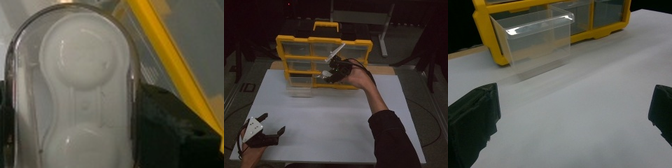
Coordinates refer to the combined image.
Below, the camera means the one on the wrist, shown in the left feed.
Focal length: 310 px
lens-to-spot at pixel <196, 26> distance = 0.201 m
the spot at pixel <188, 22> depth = 0.205 m
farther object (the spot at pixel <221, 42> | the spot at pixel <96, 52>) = the spot at pixel <221, 42>
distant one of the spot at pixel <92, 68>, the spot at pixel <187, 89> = the spot at pixel <187, 89>
